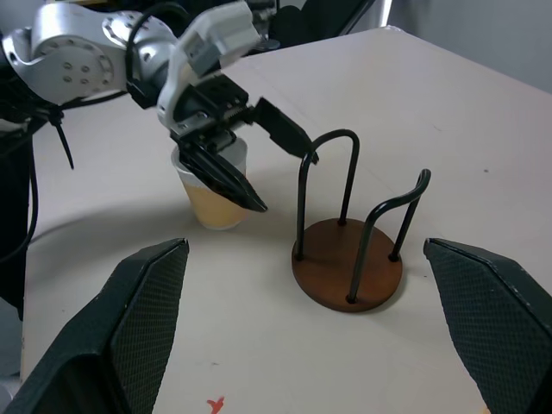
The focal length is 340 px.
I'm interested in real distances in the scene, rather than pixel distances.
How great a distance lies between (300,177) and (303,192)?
1.4 centimetres

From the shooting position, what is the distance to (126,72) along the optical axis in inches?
11.17

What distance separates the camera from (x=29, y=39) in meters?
0.265

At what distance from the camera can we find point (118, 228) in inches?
15.09

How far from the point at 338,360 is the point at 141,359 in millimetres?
231

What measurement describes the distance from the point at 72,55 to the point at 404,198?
0.271 m

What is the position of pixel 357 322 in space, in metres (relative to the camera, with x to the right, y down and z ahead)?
(0.073, 0.096, 0.289)

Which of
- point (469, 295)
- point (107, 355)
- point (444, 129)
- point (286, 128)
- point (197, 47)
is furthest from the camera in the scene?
point (444, 129)

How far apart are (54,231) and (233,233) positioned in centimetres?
20.9

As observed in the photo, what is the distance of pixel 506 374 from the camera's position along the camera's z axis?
69 mm

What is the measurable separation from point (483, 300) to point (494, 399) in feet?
0.067

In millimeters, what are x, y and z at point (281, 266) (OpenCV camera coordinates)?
(10, 56, 330)

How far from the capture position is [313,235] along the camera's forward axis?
35.0 cm

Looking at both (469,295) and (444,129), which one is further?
(444,129)

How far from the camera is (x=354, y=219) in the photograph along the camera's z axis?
1.185ft

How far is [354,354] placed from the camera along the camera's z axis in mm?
270

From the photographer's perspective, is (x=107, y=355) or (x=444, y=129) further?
(x=444, y=129)

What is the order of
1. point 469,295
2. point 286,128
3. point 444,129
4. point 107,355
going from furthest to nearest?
point 444,129 > point 286,128 > point 469,295 > point 107,355

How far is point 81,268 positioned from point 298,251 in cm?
22.4

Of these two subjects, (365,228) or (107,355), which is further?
(365,228)

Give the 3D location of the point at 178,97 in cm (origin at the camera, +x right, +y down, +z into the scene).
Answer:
(-7.1, -8.6, 26.3)

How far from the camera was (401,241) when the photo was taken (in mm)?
305

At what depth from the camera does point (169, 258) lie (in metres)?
0.087
